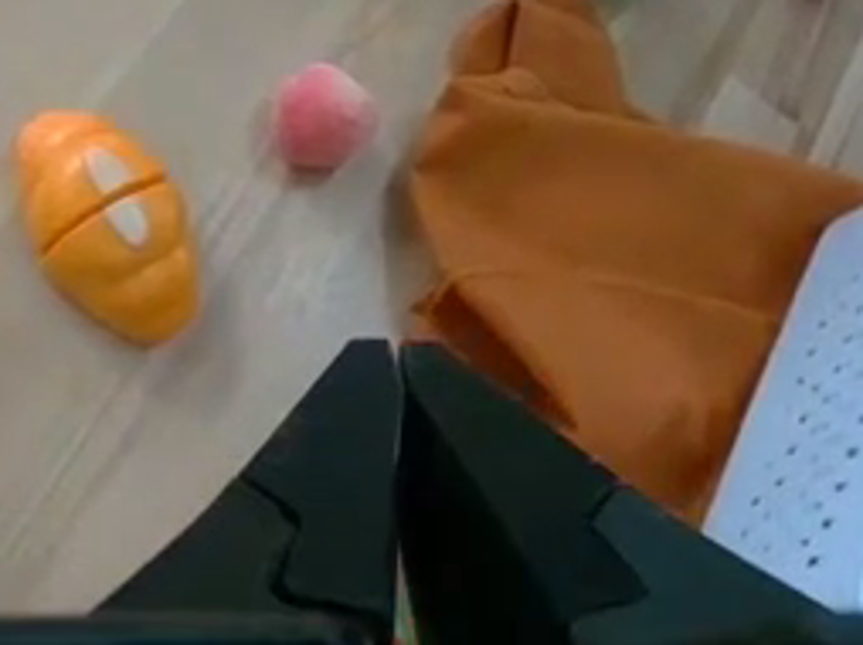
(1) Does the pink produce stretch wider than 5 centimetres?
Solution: nope
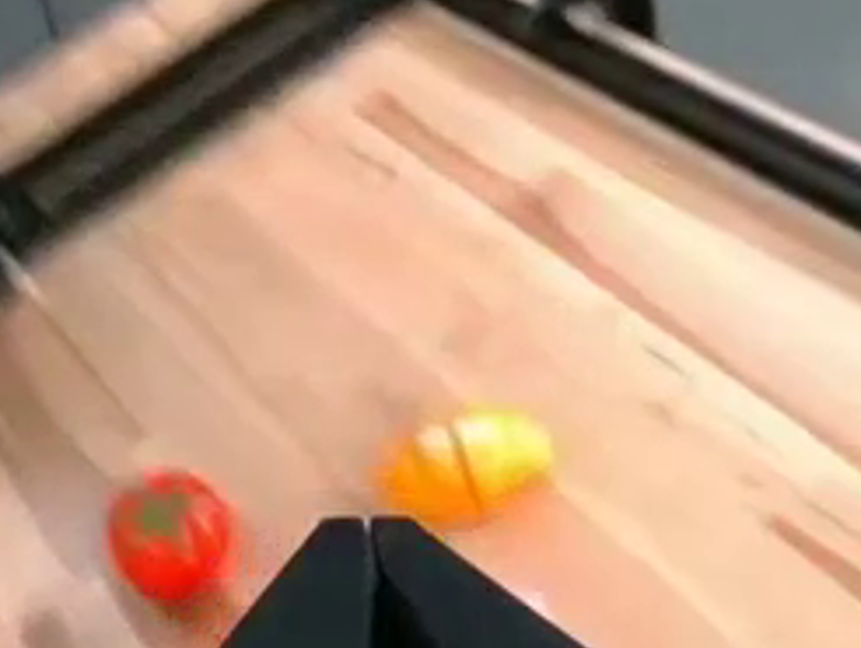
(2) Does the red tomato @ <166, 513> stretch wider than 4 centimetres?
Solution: yep
